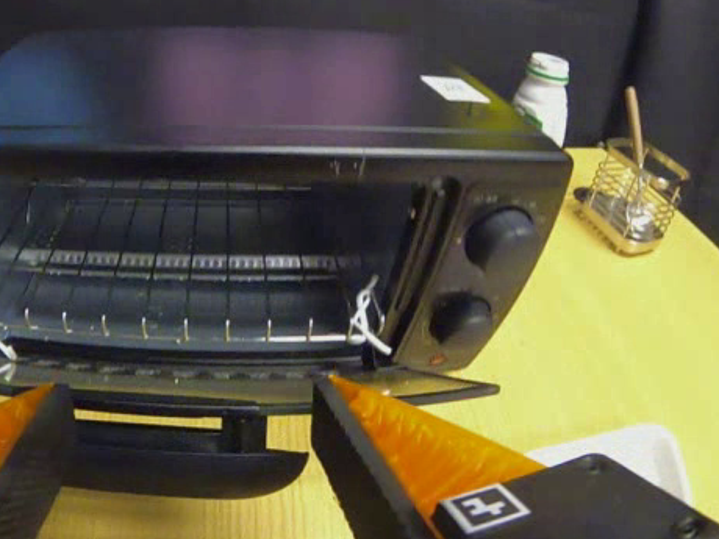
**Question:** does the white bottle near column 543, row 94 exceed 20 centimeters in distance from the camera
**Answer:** yes

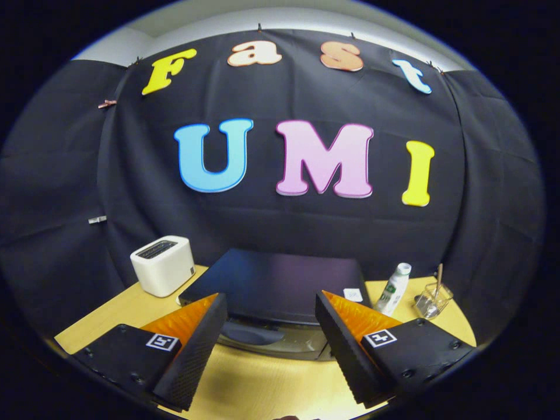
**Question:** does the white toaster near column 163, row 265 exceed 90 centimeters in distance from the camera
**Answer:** no

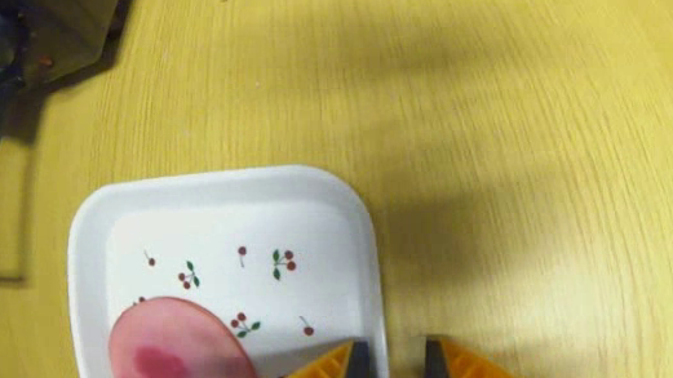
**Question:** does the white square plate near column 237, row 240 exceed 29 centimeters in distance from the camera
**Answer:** no

